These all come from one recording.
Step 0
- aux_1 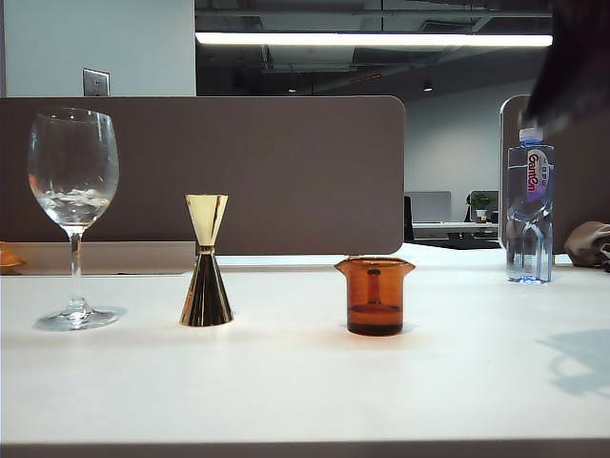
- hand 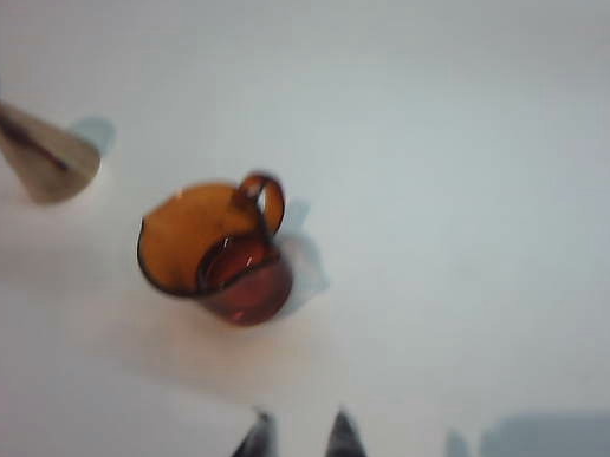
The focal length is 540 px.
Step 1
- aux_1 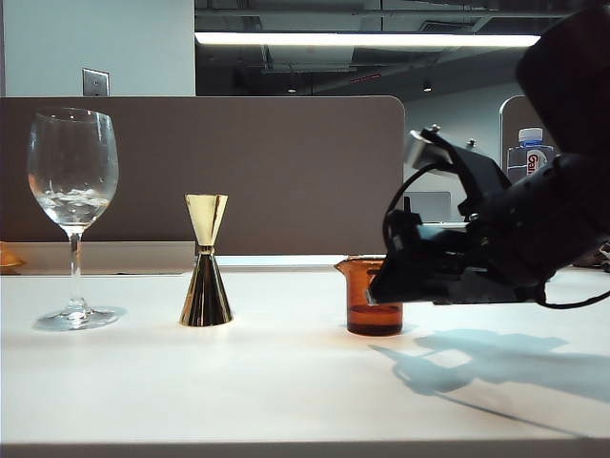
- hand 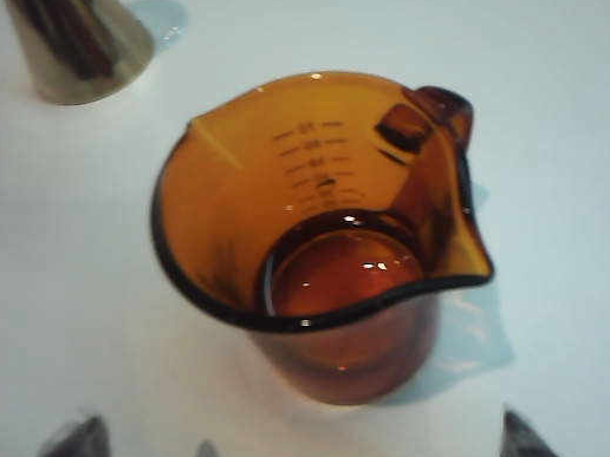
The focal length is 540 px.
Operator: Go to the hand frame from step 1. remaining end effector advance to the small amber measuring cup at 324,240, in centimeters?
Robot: Approx. 6.2 cm
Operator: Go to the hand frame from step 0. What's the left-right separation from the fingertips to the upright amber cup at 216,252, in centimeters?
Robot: Left: 6.9 cm
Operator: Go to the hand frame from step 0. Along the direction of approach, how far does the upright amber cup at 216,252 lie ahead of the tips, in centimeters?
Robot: Approx. 17.2 cm
